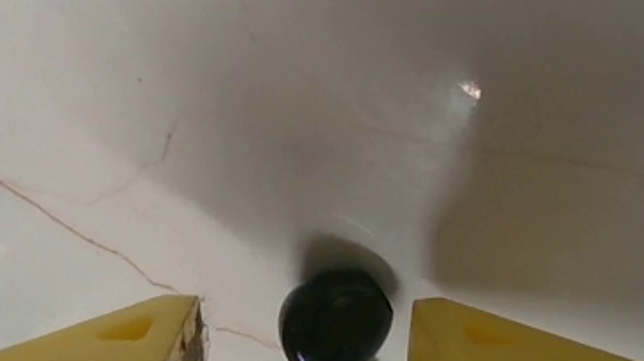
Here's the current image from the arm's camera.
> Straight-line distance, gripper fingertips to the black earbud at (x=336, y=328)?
0.5 centimetres.
